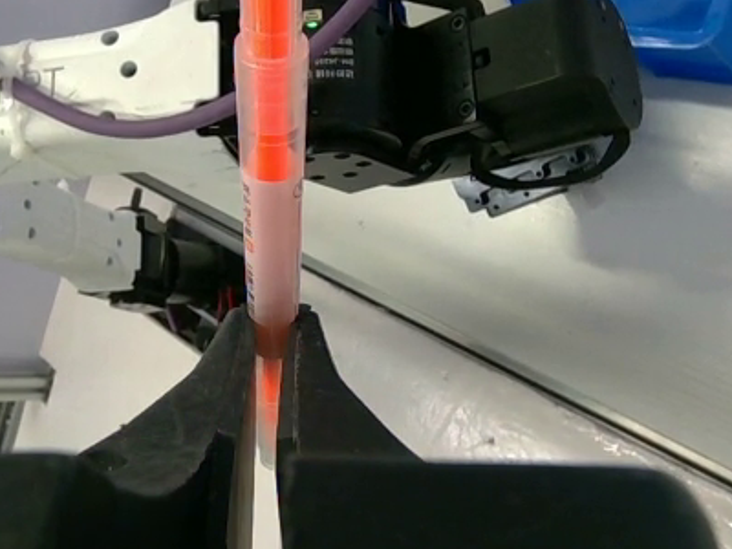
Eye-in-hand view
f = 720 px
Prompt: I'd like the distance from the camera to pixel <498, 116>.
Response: 288 mm.

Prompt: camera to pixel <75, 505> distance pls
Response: 35 mm.

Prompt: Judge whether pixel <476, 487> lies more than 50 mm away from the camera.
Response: No.

